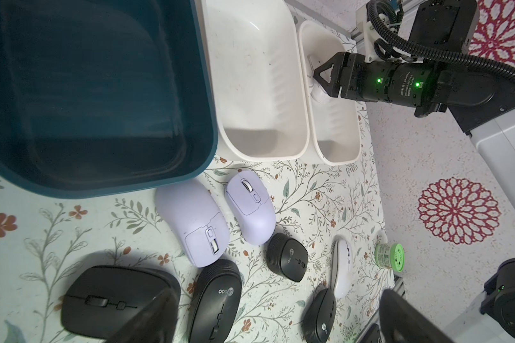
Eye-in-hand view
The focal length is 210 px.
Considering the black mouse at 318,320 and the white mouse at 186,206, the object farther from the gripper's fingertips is the black mouse.
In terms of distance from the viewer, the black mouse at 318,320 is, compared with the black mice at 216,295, farther.
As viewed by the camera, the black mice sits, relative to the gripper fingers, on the left.
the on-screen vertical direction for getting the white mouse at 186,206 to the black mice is down
